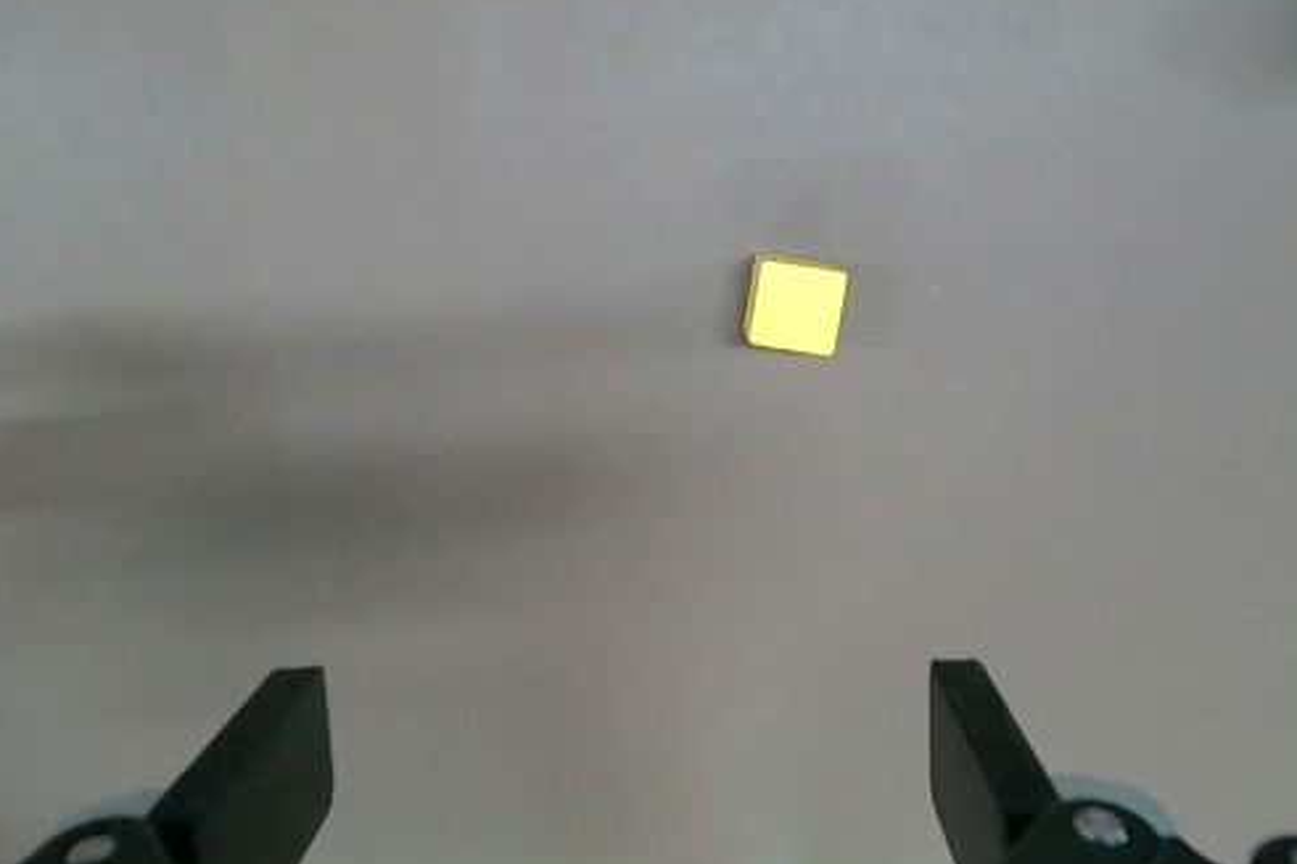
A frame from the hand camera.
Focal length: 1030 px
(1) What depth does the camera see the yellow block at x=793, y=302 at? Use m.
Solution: approximately 0.590 m
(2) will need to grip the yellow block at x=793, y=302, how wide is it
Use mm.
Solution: approximately 56 mm
